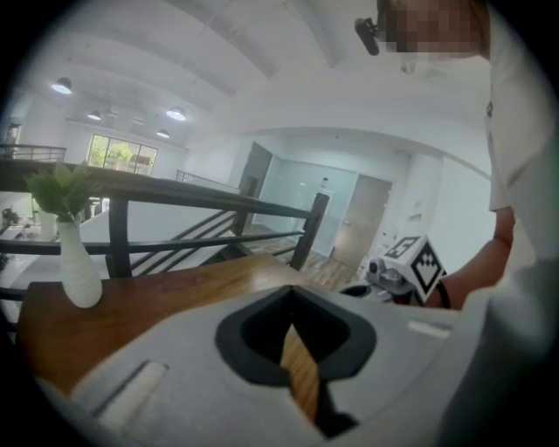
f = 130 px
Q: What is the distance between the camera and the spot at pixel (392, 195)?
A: roughly 271.3 cm
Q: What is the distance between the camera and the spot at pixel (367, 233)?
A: roughly 309.5 cm
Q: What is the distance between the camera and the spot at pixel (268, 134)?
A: roughly 227.0 cm
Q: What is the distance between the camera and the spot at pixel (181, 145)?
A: roughly 482.2 cm
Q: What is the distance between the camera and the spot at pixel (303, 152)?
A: roughly 386.6 cm
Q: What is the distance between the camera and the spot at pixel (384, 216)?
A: roughly 283.6 cm
